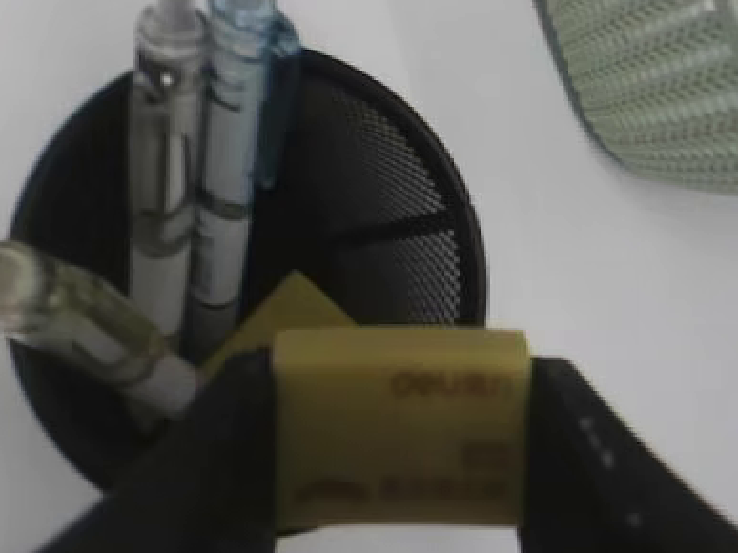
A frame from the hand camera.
* **sensor-to-point at column 527, row 187 distance:** 29.0 centimeters
* **depth margin the point at column 523, row 266 over the basket at column 666, row 37:** 5.7 centimeters
* **camera distance difference the point at column 552, row 267 vs the point at column 346, row 519:** 17.8 centimeters
